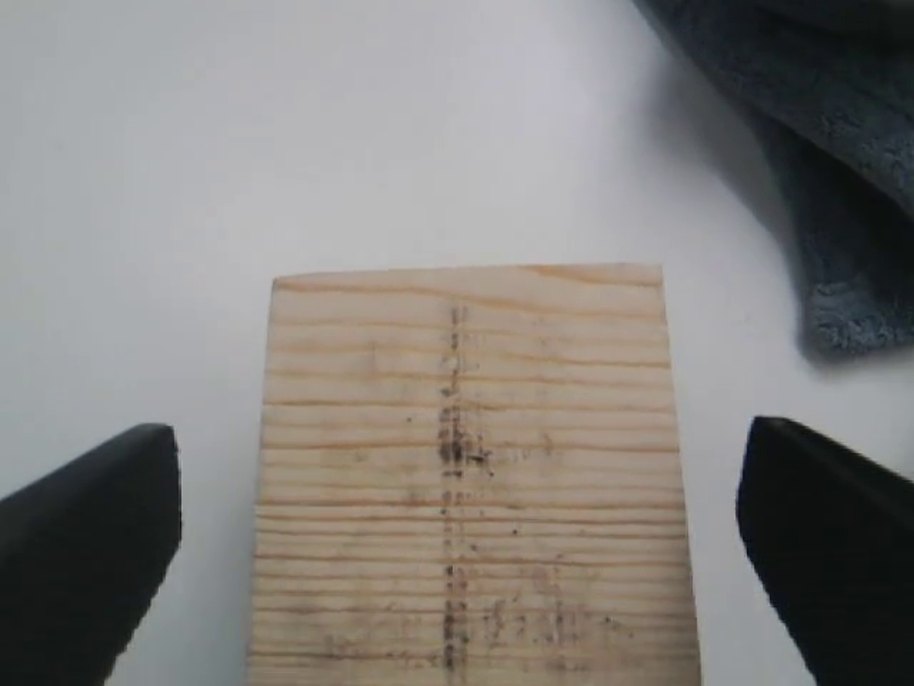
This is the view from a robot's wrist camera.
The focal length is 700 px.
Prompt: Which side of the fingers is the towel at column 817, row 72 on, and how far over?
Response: 101 mm to the right

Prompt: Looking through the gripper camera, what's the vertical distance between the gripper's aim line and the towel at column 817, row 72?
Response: 65 mm up

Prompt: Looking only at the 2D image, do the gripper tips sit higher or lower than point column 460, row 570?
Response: higher

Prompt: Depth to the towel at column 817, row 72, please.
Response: 201 mm

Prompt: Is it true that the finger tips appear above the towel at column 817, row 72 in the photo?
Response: no

